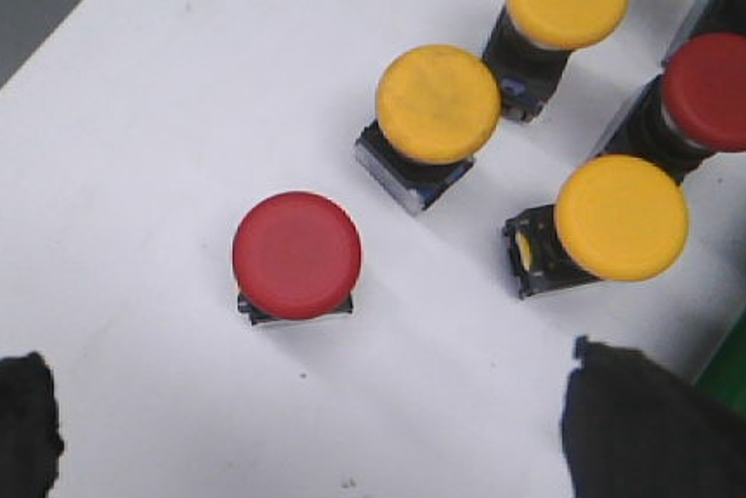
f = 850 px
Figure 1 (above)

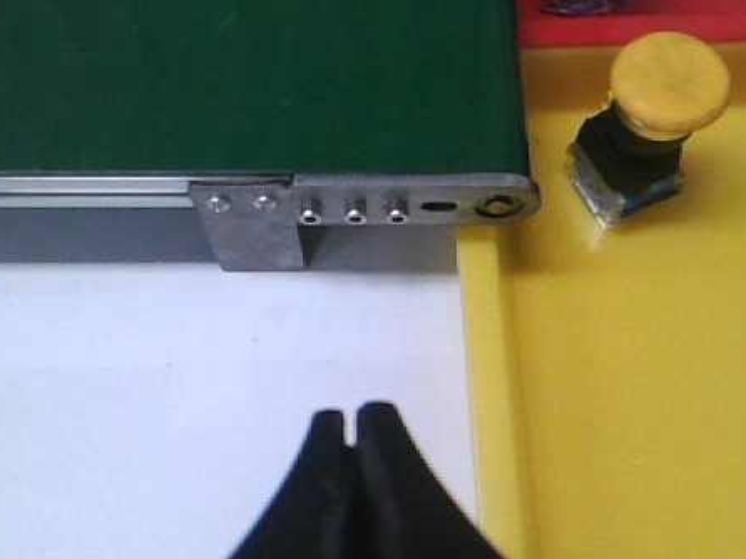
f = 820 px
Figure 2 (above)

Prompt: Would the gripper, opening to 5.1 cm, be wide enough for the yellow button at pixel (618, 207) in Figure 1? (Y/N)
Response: Y.

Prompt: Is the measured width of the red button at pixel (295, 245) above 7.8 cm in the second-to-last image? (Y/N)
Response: N.

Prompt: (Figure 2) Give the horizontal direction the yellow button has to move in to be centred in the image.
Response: Left.

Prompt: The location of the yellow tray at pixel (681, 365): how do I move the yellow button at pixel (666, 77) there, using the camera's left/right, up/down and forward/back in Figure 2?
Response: Right 2.0 cm, down 9.8 cm and forward 3.8 cm.

